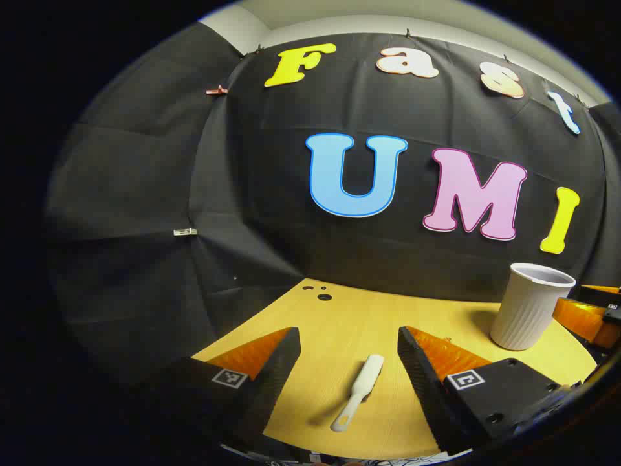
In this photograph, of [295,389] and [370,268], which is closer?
[295,389]

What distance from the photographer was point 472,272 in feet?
1.873

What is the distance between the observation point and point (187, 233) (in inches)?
25.40

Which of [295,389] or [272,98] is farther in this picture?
[272,98]

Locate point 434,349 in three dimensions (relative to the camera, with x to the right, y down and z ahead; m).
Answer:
(0.073, 0.083, 0.092)

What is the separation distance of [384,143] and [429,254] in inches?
18.48

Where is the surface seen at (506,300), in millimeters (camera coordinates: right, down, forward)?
(512, 210, 335)

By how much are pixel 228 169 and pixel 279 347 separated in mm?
845

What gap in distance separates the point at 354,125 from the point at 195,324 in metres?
1.018

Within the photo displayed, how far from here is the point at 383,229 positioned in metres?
0.682

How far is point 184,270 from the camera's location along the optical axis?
2.099 ft

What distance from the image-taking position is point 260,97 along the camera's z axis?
2.456ft

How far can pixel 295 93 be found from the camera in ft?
2.261

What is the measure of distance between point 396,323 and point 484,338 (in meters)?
0.289

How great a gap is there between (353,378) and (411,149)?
30.09 inches

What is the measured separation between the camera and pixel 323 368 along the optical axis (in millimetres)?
360

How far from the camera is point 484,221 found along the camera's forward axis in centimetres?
52.9

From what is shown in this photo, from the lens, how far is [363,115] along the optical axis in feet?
2.038

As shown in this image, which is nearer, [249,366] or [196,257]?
[249,366]

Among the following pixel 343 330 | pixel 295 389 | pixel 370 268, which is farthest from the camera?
pixel 370 268

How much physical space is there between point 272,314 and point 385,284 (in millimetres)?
429

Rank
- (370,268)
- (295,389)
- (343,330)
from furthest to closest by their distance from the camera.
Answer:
(370,268) > (343,330) > (295,389)

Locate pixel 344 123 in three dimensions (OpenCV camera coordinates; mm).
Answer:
(105, -448, 646)
